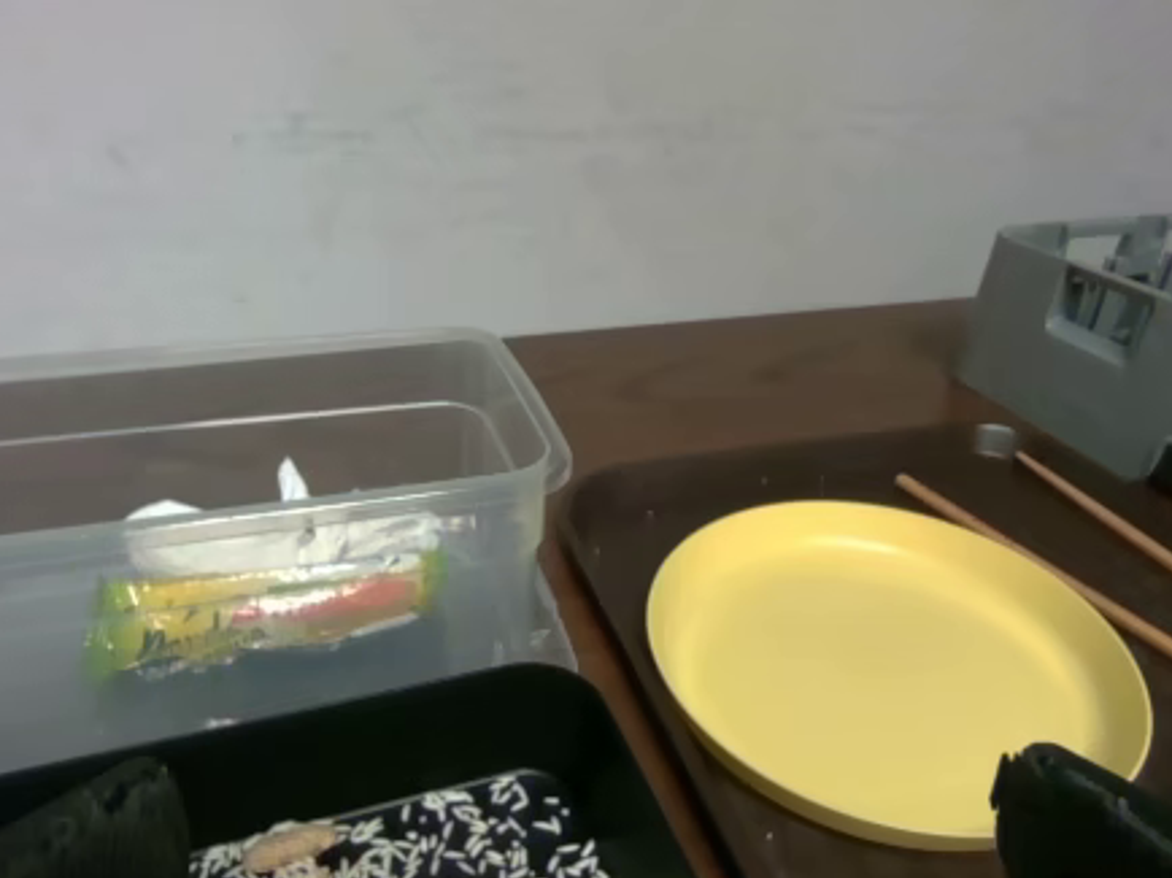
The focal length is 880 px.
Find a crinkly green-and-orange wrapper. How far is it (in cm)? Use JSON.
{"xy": [179, 622], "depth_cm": 25.7}
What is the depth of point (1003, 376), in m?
0.564
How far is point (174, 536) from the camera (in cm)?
24.2
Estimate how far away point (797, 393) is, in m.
0.569
